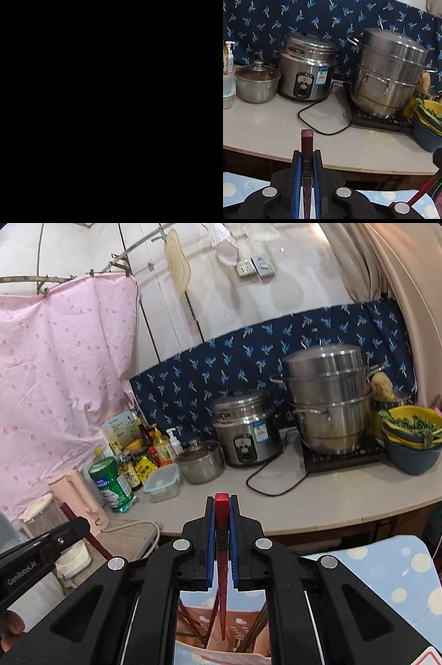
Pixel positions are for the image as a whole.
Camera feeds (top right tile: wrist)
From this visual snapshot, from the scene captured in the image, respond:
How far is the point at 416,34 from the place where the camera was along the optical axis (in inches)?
36.65

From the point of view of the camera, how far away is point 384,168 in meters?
0.57

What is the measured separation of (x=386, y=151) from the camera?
2.131 ft

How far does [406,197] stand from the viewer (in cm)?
51.5

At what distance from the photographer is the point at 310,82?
28.83 inches

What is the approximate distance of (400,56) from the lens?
1.991ft

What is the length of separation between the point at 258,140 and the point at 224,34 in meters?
0.72

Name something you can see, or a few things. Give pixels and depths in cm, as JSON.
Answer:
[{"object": "rice cooker", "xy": [306, 70], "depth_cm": 70.8}, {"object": "steamer pot", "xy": [389, 73], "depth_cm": 64.2}, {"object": "counter", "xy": [276, 128], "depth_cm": 60.7}, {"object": "dark maroon chopstick", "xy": [307, 153], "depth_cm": 11.1}, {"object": "light blue patterned cloth", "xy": [227, 192], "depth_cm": 38.8}, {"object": "small lidded pot", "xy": [257, 82], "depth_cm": 65.5}]

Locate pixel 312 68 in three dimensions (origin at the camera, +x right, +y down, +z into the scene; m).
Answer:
(-0.077, -0.158, 0.710)

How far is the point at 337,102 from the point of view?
34.89 inches

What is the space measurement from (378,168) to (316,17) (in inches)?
29.31

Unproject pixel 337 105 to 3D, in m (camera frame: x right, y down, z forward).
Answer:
(0.021, -0.018, 0.851)

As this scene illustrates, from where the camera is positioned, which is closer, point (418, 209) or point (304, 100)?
point (418, 209)

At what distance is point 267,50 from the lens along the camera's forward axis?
3.140 ft

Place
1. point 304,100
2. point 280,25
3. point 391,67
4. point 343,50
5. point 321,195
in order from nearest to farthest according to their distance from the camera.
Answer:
point 321,195 < point 391,67 < point 304,100 < point 280,25 < point 343,50

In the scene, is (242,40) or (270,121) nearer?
(270,121)

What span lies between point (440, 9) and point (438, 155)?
1.12 meters

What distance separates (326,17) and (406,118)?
2.026ft
